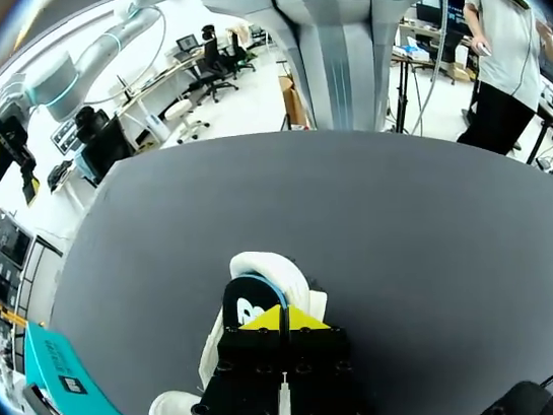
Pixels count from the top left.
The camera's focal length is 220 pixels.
Q1. Can you see whether pixel (466, 232) or pixel (238, 157) is farther from the camera?
A1. Pixel (238, 157)

Q2. I'm trying to figure out if pixel (398, 343) or pixel (426, 260) is closer to the camera. Which?
A2. Pixel (398, 343)

Q3. Say the depth of pixel (280, 315). Spell it out.
A3. Ninety-six millimetres

Q4. How far from the camera would you say pixel (195, 62) is? Spell it out.
A4. Two thousand eight hundred fifty-four millimetres

Q5. Does the gap between the lens and pixel (123, 337) exceed 190 millimetres? Return a boolean.
A5. True

